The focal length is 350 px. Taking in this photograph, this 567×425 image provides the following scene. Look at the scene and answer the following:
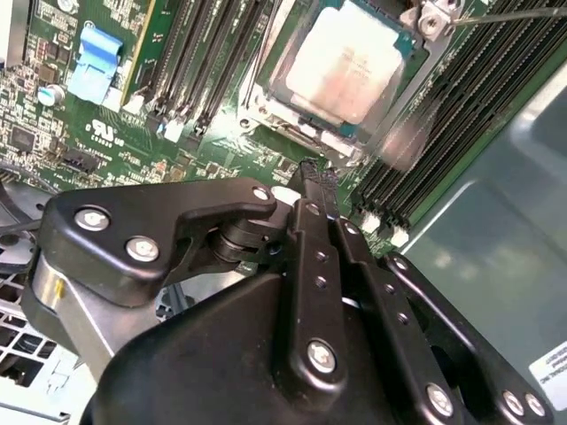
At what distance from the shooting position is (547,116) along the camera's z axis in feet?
0.548

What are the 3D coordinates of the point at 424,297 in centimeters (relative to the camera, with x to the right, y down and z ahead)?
(4.4, 2.7, 10.7)

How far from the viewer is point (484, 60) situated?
0.163m

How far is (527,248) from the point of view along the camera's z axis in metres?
0.144

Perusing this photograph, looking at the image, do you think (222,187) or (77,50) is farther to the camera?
(77,50)

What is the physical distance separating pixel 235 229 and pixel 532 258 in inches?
4.75

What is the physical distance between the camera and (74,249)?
0.064 metres

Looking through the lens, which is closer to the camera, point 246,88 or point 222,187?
point 222,187

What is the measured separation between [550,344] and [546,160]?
0.081 metres

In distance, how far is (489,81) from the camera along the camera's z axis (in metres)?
0.167

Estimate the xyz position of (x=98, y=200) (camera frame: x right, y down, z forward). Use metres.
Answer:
(-0.039, -0.002, 0.075)

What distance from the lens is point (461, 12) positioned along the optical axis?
0.154 meters

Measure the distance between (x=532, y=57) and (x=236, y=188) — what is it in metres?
0.155

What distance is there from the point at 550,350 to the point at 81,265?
0.481ft

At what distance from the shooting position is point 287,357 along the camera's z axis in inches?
2.38

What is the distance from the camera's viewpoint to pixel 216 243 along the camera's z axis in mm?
109

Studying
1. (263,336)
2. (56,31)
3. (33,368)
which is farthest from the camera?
(33,368)

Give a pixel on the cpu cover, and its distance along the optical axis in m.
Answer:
(281,104), 0.172 m

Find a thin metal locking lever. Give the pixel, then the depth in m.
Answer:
(507, 17), 0.153 m
